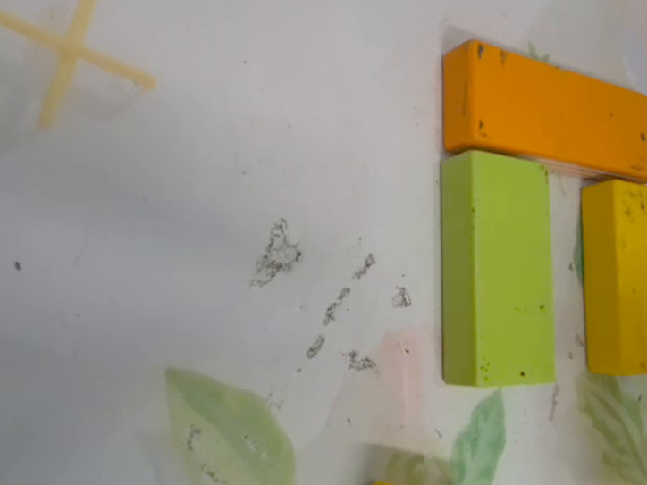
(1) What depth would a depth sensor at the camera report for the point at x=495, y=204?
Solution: Depth: 16.1 cm.
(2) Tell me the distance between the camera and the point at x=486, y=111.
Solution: The depth is 16.4 cm.
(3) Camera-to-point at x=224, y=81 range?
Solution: That's 14.7 cm.
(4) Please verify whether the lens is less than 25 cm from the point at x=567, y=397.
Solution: Yep
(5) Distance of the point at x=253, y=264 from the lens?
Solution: It's about 14.5 cm away.
